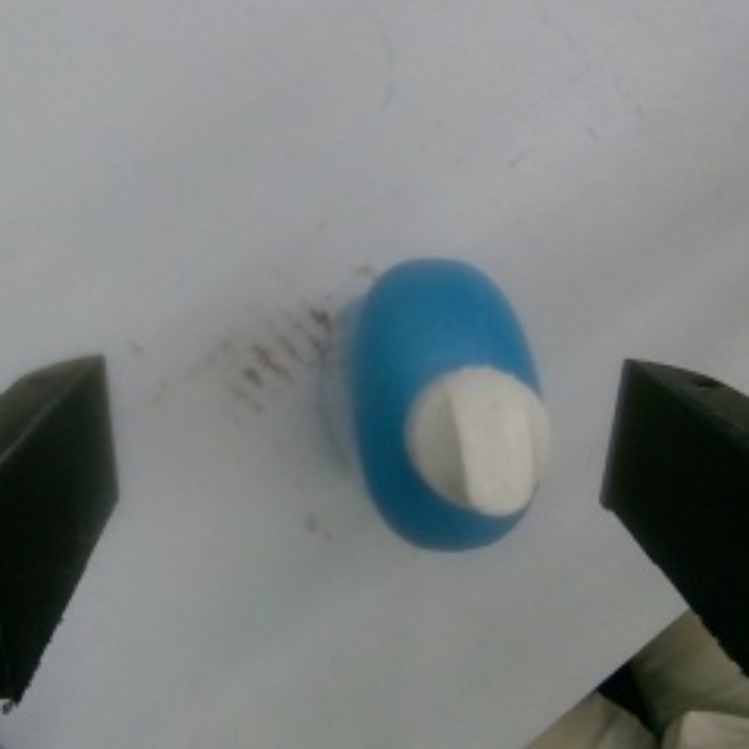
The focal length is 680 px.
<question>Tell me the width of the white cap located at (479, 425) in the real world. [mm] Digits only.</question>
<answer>33</answer>
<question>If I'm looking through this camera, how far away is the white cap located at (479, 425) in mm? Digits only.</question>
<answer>151</answer>
